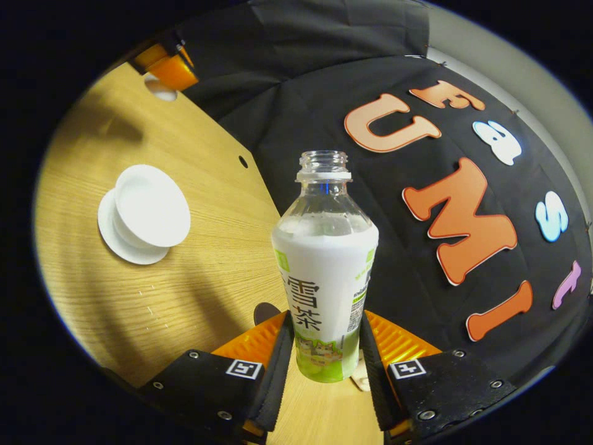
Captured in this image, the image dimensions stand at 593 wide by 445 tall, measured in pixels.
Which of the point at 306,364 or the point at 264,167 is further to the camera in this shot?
the point at 264,167

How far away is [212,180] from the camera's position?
40.0 centimetres

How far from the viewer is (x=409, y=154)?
0.495m

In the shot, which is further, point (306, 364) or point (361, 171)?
point (361, 171)

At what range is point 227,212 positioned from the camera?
0.389 m

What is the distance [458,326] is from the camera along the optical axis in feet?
1.161

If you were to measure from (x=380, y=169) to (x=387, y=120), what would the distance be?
0.224 m

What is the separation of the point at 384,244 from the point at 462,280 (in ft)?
0.901

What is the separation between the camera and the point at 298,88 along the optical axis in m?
0.602

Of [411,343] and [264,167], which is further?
[264,167]

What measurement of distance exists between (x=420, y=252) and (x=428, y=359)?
0.493 meters

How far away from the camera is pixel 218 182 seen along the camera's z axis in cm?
41.9

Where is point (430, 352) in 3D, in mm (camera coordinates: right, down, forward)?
(65, 76, 61)

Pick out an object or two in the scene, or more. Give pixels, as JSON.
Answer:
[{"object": "open white teacup", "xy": [151, 205]}]

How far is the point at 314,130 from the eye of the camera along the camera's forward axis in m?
0.603

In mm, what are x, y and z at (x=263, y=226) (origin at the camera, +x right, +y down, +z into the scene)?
(-86, 11, 504)

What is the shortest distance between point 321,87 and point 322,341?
0.834m

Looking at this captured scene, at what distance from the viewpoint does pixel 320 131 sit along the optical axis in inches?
23.49
